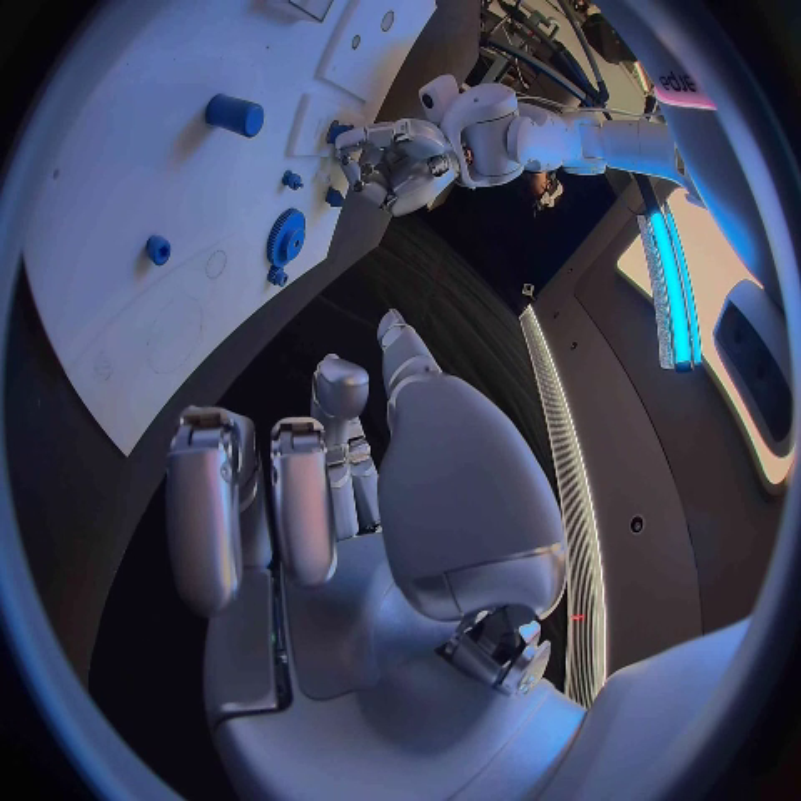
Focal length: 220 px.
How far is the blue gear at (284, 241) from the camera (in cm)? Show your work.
True size: about 5.8 cm
Opposite edges: (275, 266), (297, 210)
Size in the image = sqrt((297 - 275)^2 + (266 - 210)^2) = 60 px
Distance = focal length * true size / size in the image = 220 * 5.8 / 60 = 21.3 cm
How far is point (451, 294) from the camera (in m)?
1.618
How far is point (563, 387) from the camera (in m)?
1.566
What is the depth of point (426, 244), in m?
1.915
